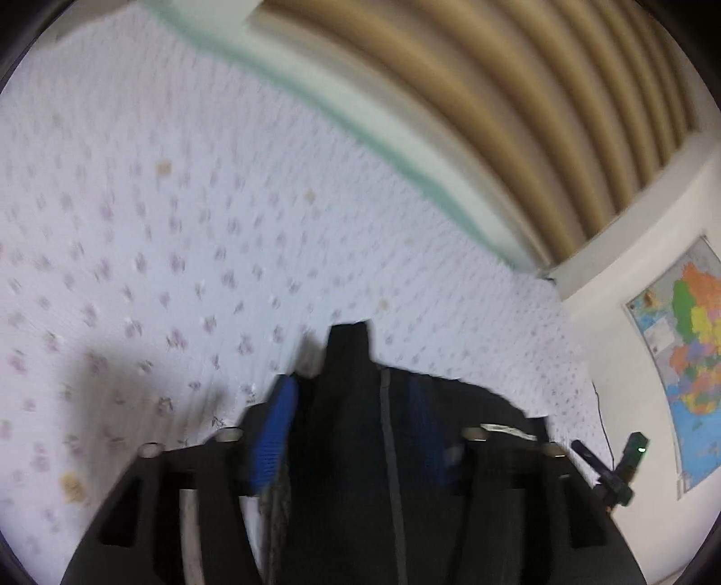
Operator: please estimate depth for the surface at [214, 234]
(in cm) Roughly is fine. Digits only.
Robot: 24
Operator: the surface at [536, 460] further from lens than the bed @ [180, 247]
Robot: no
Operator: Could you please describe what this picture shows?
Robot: A wide-angle view shows a dark item, apparently fabric, lying on a pale surface with a small repeating pattern, with the dark jaws of a gripper in front, tan ridged panels behind and a colourful map on the white wall.
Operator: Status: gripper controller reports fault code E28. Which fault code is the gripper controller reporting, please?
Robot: The gripper controller is reporting fault code E28.
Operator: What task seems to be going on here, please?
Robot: A gripper seems to be handling a dark piece of fabric, possibly a garment, on a patterned sheet.
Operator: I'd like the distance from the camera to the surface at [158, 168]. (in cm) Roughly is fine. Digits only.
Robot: 22
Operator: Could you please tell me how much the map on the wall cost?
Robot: Sorry, I can't tell its price from a photo.
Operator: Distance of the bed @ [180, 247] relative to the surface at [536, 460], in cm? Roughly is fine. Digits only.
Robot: 28
